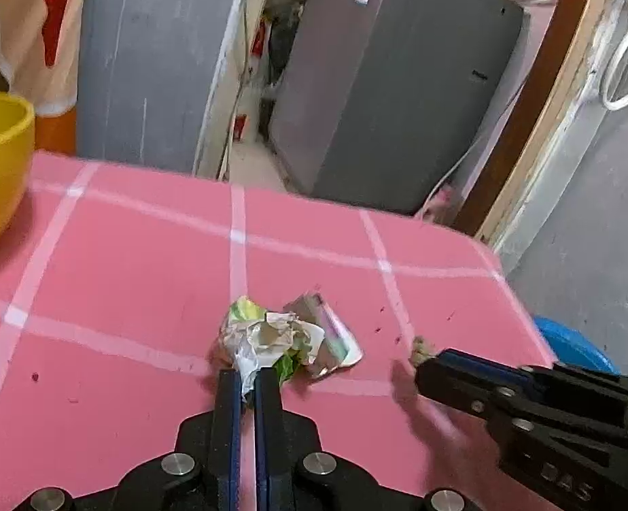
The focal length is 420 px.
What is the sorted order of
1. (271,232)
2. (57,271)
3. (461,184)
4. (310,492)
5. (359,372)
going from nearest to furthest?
1. (310,492)
2. (57,271)
3. (359,372)
4. (271,232)
5. (461,184)

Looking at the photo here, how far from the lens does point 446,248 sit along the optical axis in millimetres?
323

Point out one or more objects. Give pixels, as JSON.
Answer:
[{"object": "crumpled printed paper wrapper", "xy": [294, 337]}]

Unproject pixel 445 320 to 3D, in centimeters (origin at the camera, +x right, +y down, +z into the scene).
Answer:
(8.5, 4.0, 25.5)

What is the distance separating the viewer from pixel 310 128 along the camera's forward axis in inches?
46.11

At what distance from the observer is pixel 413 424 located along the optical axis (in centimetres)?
18.3

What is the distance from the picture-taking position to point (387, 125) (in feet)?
3.533

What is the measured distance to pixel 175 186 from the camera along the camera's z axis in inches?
10.23

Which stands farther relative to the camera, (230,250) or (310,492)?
(230,250)

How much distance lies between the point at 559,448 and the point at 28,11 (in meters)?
0.435

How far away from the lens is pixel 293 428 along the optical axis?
88mm

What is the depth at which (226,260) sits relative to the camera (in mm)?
227

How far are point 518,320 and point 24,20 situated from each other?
45.1 cm

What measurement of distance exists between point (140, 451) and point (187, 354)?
51 millimetres

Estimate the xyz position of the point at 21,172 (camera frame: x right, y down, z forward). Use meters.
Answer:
(-0.124, -0.038, 0.145)

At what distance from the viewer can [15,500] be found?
0.289 ft

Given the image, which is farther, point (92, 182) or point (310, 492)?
point (92, 182)

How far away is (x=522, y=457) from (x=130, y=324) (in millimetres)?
164
